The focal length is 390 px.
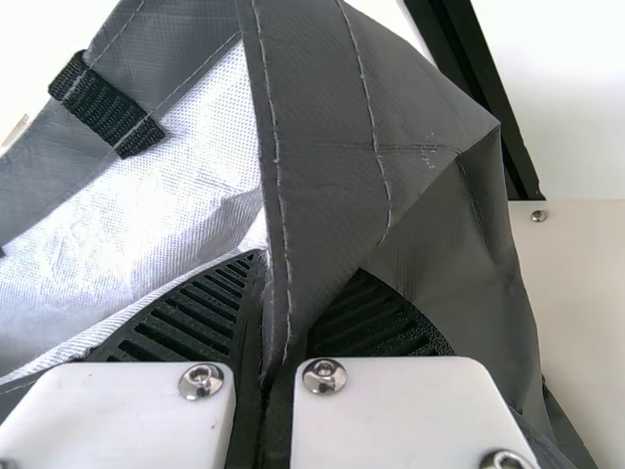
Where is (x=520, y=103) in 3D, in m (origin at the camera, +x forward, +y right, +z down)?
(0.295, 0.160, -0.101)

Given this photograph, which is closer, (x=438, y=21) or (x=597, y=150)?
(x=438, y=21)

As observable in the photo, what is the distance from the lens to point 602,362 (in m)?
0.30

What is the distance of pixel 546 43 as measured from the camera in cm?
24.5

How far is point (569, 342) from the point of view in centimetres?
31.7

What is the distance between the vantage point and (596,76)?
0.25m

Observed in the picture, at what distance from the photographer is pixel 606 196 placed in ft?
1.14

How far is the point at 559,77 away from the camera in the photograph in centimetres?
26.2

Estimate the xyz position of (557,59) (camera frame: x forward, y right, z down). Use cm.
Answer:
(25.1, 16.1, -11.6)

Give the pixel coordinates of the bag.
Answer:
(322,128)

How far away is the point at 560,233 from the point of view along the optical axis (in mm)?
363

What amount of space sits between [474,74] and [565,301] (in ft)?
0.69

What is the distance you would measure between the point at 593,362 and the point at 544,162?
0.17 m

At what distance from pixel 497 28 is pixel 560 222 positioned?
20.9cm

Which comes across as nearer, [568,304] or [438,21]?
[438,21]

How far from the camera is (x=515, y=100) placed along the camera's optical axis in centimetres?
29.3

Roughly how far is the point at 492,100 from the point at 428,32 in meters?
0.08

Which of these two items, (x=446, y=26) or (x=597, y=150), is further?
(x=597, y=150)
